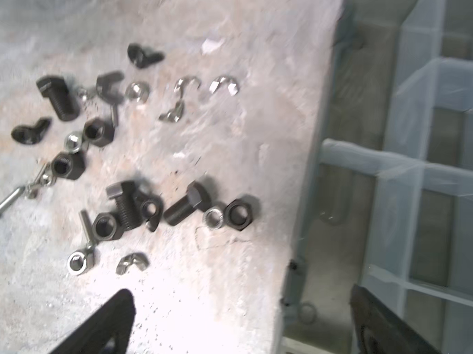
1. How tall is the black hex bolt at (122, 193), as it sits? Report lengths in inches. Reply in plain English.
Its top is 0.6 inches up.
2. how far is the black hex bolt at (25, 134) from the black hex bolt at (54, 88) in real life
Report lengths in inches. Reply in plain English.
About 2.2 inches, straight-line.
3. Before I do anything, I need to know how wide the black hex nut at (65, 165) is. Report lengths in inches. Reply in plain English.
It measures about 1.3 inches.
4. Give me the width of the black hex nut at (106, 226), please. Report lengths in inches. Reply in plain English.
I'd estimate 1.0 inches.
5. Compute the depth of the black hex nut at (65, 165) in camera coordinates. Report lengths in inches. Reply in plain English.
9.2 inches or so.
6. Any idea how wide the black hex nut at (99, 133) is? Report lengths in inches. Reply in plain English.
1.2 inches, roughly.
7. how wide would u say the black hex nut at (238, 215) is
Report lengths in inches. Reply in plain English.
Maybe 1.0 inches.
